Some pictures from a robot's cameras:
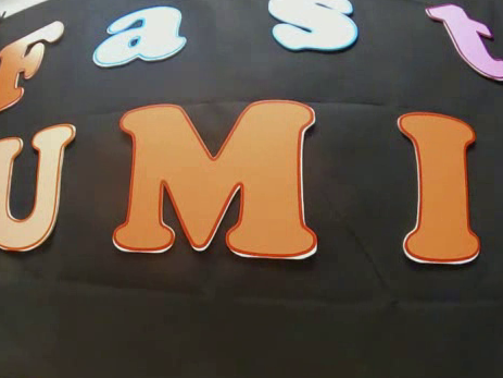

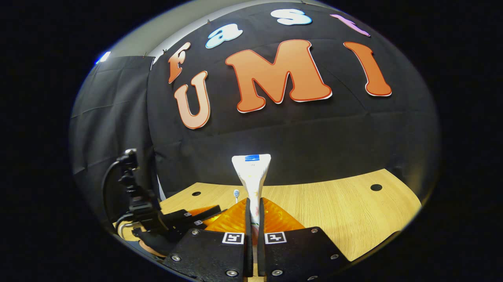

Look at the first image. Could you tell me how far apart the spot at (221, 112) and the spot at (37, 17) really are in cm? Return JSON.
{"result_cm": 71.1}
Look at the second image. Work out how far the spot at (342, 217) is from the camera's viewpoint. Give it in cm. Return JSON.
{"result_cm": 21.8}
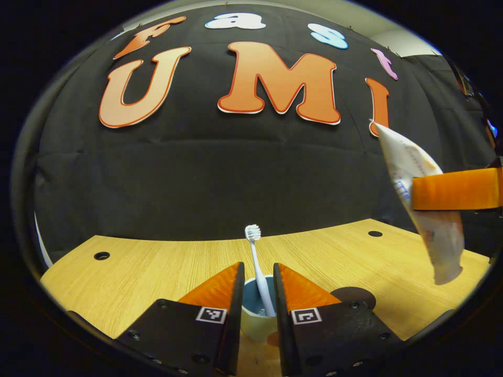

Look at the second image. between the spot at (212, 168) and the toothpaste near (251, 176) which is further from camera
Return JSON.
{"result": "spot at (212, 168)"}
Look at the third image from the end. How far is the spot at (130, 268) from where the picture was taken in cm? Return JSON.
{"result_cm": 56.2}
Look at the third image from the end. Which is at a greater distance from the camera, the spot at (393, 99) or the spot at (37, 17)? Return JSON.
{"result": "spot at (37, 17)"}
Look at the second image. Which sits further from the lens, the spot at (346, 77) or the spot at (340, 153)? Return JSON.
{"result": "spot at (340, 153)"}
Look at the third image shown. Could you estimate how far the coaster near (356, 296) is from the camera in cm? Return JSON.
{"result_cm": 20.3}
